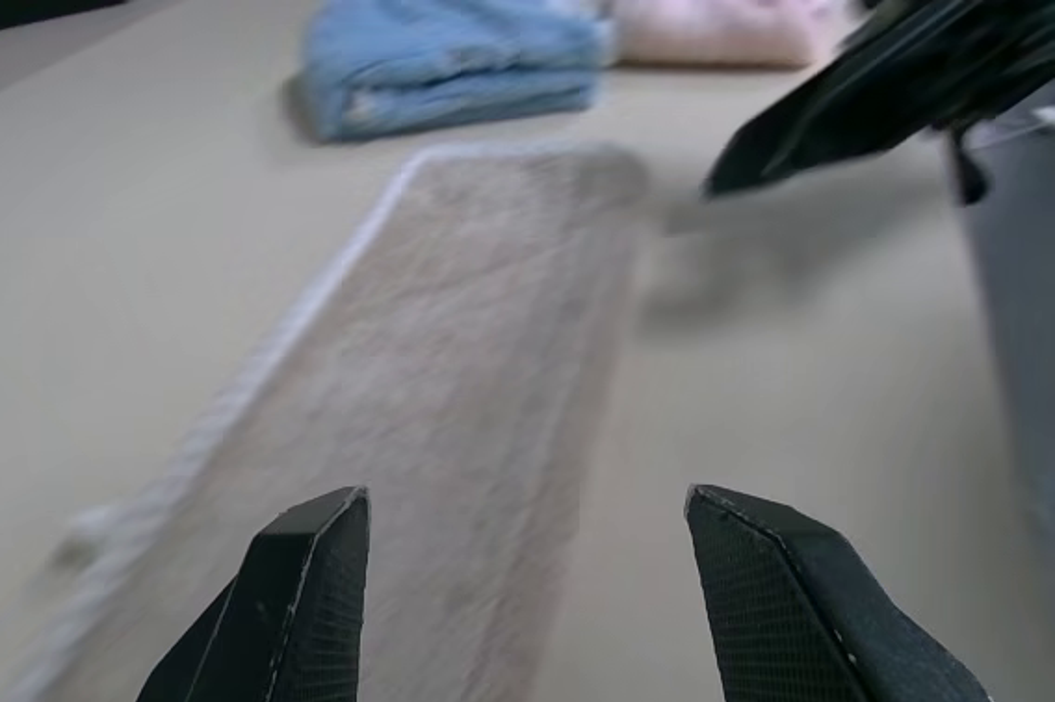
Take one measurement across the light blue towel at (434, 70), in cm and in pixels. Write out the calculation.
Actual span ≈ 15.8 cm
Opposite edges: (303, 70), (597, 70)
Span in pixels = 597 - 303 = 294 px
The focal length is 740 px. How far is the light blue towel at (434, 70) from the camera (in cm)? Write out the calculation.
Depth = focal length × actual span / span in pixels = 740 × 15.8 / 294 = 39.8 cm
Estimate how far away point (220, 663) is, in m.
0.066
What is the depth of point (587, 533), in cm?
18.9
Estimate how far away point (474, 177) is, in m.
0.349
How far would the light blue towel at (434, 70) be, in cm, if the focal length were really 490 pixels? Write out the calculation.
Depth = focal length × actual span / span in pixels = 490 × 15.8 / 294 = 26.3 cm
